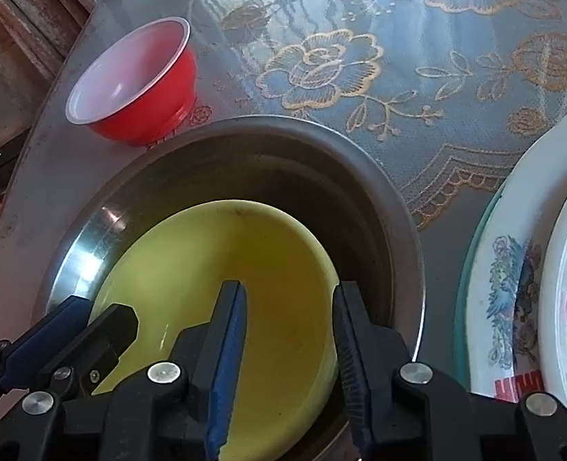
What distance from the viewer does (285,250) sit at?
150 mm

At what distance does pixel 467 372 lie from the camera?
109mm

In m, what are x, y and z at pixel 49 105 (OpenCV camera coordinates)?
(-0.290, -0.145, 0.440)

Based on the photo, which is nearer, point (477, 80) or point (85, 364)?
point (85, 364)

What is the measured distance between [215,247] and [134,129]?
151mm

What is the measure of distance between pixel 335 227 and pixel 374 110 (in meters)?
0.103

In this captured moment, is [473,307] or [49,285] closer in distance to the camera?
[473,307]

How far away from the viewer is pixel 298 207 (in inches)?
6.71

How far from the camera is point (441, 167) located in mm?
194

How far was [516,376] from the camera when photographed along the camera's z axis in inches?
4.13

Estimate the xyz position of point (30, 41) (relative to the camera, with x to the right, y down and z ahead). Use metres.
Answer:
(-0.756, -0.531, 0.976)

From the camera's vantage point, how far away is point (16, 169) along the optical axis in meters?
0.392

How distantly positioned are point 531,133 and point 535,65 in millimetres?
55

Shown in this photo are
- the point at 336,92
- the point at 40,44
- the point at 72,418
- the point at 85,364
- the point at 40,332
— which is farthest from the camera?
the point at 40,44

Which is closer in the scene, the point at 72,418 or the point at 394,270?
the point at 72,418

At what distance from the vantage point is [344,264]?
0.154m

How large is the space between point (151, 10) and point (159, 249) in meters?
0.430

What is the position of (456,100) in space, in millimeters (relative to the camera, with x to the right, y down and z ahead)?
(96, -70, 209)

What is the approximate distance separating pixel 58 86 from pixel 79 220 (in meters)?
0.373

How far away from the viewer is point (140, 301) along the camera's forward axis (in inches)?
6.40

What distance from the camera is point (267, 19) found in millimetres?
331

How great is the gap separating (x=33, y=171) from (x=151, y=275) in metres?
0.297

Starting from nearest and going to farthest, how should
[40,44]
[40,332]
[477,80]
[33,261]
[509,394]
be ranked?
[509,394] → [40,332] → [477,80] → [33,261] → [40,44]
